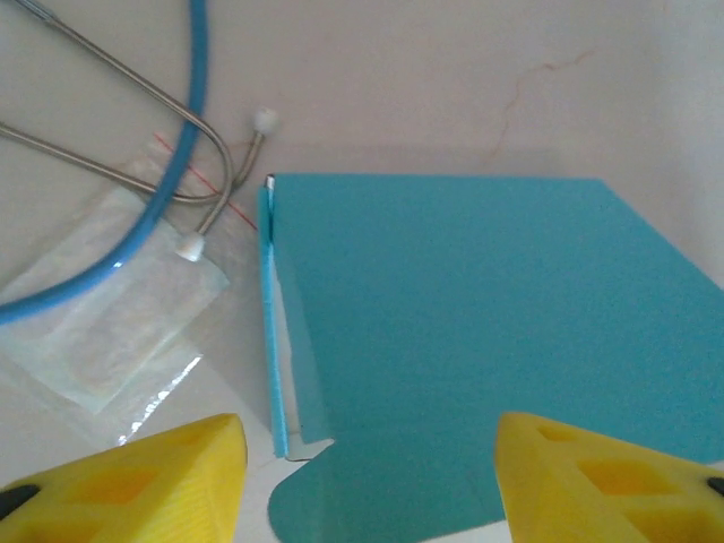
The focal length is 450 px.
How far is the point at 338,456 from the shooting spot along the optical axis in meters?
0.119

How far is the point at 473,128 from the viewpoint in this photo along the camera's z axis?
10.52 inches

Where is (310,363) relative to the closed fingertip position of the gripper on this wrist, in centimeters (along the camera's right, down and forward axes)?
(-1.8, -0.5, 4.9)

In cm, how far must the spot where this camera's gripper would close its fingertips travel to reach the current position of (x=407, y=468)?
3.3

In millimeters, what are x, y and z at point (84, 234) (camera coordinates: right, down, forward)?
(-129, -17, 204)

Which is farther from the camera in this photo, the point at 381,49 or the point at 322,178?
the point at 381,49

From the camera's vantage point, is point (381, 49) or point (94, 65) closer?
point (94, 65)

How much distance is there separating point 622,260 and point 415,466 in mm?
154

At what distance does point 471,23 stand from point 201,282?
216mm

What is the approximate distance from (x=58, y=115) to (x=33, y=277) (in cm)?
7.4

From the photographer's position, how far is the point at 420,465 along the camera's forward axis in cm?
12.0

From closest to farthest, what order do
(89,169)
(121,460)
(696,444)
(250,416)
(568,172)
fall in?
(121,460) < (696,444) < (89,169) < (250,416) < (568,172)

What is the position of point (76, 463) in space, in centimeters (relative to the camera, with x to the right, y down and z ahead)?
(-4.6, 3.1, 7.1)

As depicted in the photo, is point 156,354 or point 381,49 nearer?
point 156,354

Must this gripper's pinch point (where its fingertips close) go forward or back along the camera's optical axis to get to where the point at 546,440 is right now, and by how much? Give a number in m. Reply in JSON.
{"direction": "back", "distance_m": 0.017}

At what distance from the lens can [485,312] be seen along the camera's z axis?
0.169 metres

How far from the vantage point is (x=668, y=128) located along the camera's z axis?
1.042ft

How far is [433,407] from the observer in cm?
13.5

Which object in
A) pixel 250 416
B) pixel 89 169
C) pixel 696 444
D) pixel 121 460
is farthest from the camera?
pixel 250 416

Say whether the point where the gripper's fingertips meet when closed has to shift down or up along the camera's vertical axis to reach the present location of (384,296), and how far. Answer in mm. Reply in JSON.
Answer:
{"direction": "up", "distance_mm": 25}

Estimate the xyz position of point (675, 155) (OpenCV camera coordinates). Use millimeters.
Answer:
(228, -84, 321)

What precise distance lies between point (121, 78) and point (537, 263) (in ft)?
0.690

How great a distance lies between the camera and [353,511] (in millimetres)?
109

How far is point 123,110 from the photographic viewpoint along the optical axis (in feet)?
0.681

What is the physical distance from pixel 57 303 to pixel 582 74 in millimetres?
330

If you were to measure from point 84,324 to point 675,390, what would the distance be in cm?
24.5

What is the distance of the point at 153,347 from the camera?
214mm
